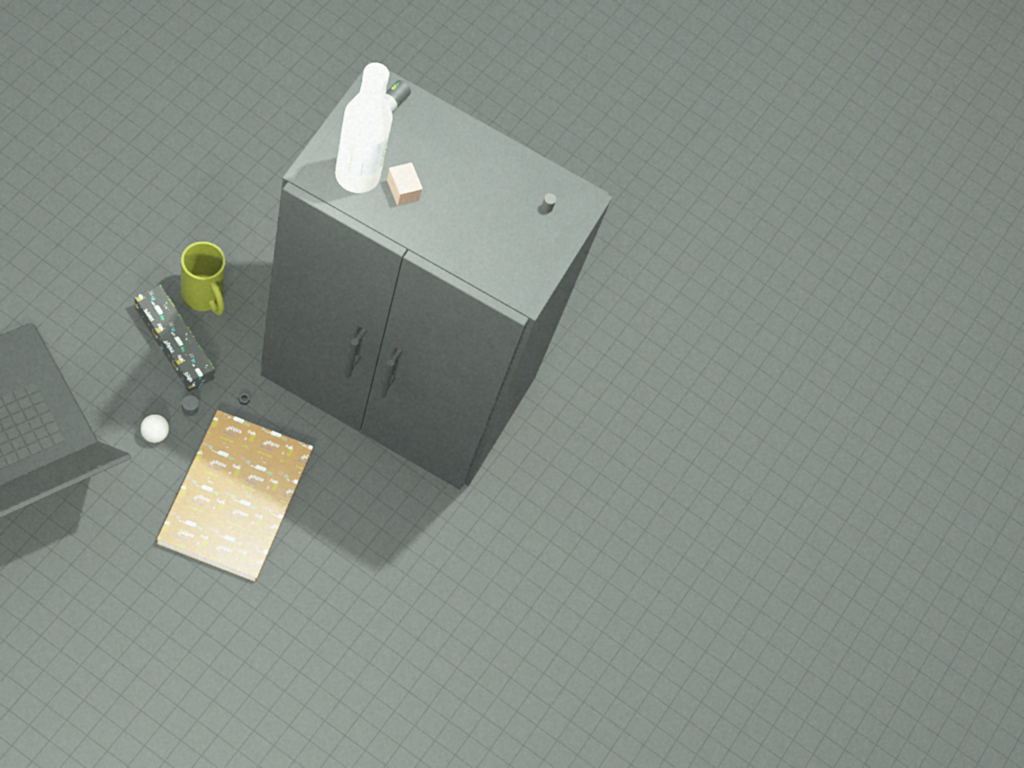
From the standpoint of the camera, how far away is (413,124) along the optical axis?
2490 mm

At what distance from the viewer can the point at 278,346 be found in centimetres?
279.6

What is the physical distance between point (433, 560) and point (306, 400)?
332 millimetres

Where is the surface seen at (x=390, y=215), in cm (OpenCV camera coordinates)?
(-16.2, -22.5, 242.0)

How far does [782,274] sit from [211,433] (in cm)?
103.8

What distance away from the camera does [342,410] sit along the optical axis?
286.6 centimetres

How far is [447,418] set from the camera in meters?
2.707

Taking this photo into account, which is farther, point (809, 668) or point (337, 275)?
point (809, 668)

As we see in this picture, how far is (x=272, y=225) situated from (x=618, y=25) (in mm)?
783

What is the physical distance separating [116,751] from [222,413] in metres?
0.552

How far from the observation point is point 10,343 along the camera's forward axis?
285.0cm

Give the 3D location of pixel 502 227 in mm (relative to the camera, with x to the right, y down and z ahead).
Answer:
(-13, -211, 2443)

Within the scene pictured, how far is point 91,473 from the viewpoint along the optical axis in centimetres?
258.8

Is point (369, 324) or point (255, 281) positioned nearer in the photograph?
point (369, 324)

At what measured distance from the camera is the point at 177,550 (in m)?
2.763

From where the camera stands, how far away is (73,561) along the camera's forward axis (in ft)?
8.949

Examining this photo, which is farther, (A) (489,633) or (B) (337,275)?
(A) (489,633)
